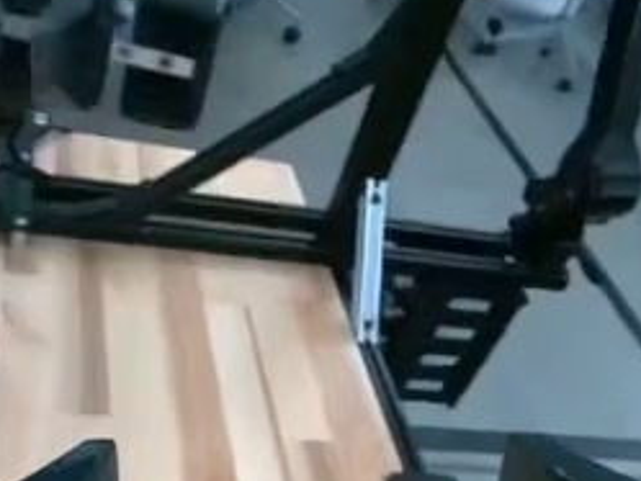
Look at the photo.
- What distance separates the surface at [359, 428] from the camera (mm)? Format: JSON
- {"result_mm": 691}
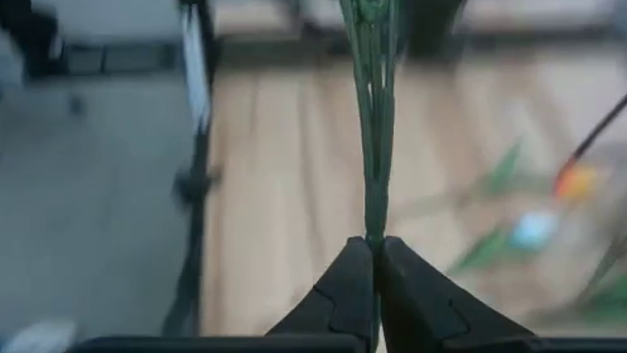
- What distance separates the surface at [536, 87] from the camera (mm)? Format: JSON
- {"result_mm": 654}
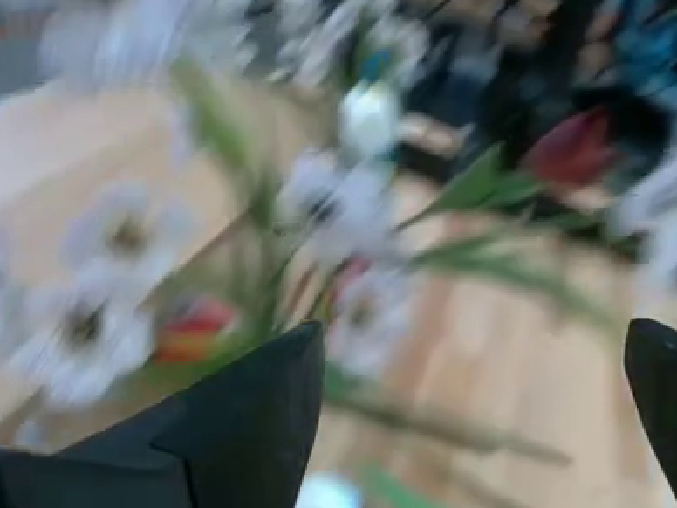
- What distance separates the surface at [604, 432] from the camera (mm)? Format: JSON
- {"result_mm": 488}
